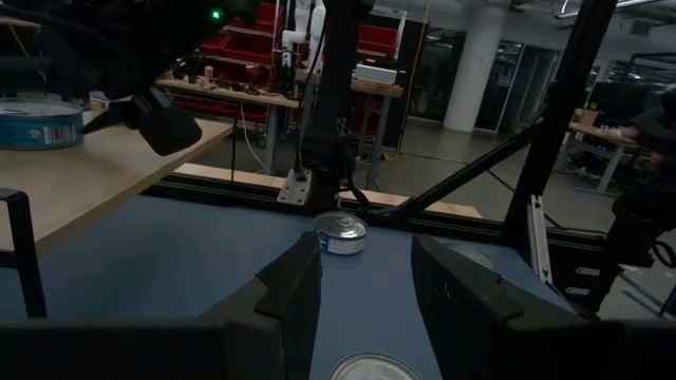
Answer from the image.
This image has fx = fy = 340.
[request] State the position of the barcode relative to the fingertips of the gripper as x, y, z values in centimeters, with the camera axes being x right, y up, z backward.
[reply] (-28.5, 7.5, -22.1)
